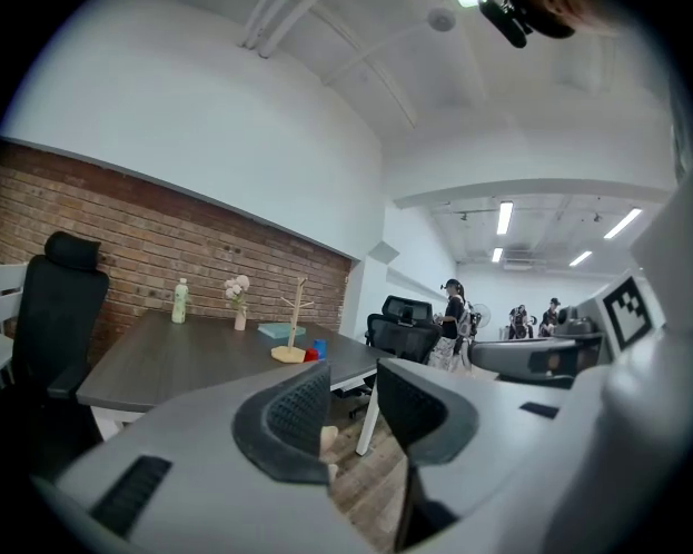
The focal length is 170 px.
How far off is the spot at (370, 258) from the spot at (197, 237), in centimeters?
About 144.6 cm.
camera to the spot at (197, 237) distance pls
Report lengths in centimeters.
About 79.9 cm.
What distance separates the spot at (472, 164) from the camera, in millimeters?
About 1141 mm.
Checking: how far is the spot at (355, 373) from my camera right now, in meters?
About 0.627 m.
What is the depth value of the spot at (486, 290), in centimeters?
About 444.1 cm.
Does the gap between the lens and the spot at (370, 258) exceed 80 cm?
Yes.
